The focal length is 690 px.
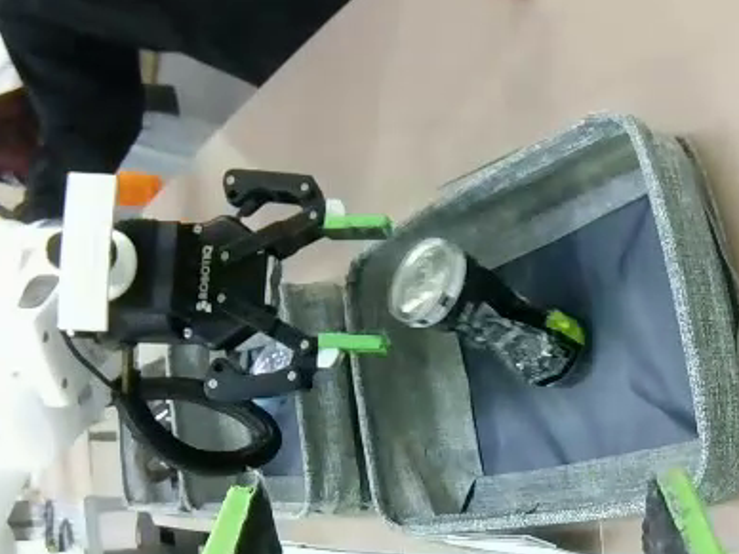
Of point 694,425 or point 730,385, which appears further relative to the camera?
point 694,425

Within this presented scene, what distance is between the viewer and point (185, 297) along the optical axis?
1.280 feet

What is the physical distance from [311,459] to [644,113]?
38.8 cm

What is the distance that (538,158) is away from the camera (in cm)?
41.1

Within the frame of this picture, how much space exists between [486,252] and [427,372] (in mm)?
113

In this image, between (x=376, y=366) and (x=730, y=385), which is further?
(x=376, y=366)

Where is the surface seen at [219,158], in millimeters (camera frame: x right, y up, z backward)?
(-226, 177, -1019)

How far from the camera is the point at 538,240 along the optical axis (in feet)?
1.630

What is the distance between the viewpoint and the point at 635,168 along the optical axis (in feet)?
1.395

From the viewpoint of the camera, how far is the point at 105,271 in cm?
32.3

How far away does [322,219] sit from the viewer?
41.3 cm

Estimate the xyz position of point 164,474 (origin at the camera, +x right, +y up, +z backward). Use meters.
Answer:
(-0.337, -0.316, -1.062)

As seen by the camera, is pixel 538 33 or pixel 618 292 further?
pixel 538 33

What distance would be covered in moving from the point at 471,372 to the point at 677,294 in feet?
0.814

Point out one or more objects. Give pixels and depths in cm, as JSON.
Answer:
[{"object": "basket", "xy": [726, 336], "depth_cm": 33.7}]

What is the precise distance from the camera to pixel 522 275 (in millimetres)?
509

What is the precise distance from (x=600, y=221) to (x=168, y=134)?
6.415ft

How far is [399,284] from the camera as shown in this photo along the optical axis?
1.352ft
